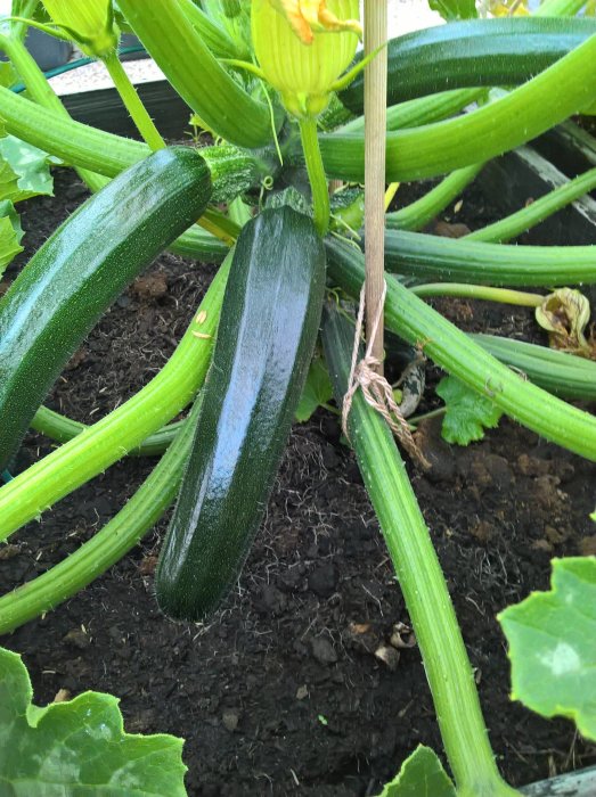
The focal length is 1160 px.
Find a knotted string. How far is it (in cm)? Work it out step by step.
Location: (376, 385)
Endpoints: (362, 285), (424, 467)
Size in pixels = √((424 − 362)² + (467 − 285)²) = 192 px
Physical size ≈ 9.8 cm
Depth = focal length × physical size ÷ size in pixels = 1160 × 9.8 ÷ 192 = 59.2 cm
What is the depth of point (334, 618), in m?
0.666
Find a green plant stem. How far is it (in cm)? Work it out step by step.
Location: (418, 580)
Endpoints: (329, 310), (487, 795)
Size in pixels = √((487 − 329)² + (795 − 310)²) = 510 px
Physical size ≈ 23.3 cm
Depth = focal length × physical size ÷ size in pixels = 1160 × 23.3 ÷ 510 = 53.0 cm
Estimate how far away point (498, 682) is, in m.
0.635
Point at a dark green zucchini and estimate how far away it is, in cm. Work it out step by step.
Location: (245, 408)
Endpoints: (190, 619), (296, 213)
Size in pixels = √((296 − 190)² + (619 − 213)²) = 420 px
Physical size ≈ 19.9 cm
Depth = focal length × physical size ÷ size in pixels = 1160 × 19.9 ÷ 420 = 55.0 cm
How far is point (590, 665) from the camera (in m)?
0.415
